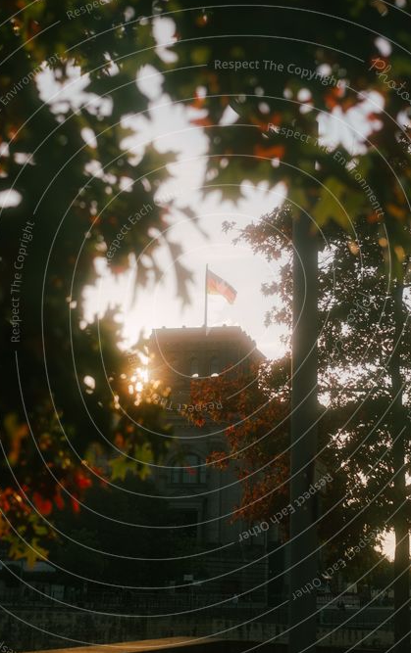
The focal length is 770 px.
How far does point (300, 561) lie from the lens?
5.14 m

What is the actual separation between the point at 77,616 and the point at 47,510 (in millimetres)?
30933

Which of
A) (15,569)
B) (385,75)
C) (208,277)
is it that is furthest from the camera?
(15,569)

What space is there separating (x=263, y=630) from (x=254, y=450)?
16.3 m

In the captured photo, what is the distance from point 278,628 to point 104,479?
22.5 m

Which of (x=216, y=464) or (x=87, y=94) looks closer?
(x=87, y=94)

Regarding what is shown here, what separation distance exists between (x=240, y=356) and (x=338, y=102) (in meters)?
11.6

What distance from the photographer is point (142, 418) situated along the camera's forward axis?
5723 millimetres

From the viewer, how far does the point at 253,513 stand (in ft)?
46.8

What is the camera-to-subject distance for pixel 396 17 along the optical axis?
15.4 feet

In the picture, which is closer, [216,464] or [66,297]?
[66,297]

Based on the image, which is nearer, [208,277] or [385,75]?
[385,75]

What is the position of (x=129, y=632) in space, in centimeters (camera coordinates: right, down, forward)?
(-283, 1150, 2874)

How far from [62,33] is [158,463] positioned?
3180mm

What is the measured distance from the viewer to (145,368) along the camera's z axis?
586 cm

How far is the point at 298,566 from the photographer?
5.14 meters

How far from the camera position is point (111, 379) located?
17.8 feet

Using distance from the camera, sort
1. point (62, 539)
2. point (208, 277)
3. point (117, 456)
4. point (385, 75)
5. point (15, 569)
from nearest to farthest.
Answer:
1. point (385, 75)
2. point (117, 456)
3. point (62, 539)
4. point (208, 277)
5. point (15, 569)

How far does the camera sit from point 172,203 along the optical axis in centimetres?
549

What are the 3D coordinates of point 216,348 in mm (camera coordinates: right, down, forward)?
(216, 432, 15354)

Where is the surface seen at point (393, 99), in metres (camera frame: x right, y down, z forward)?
(1.17, -1.41, 4.78)

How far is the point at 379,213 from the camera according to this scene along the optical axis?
4782 millimetres

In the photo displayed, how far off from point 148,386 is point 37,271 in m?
1.56
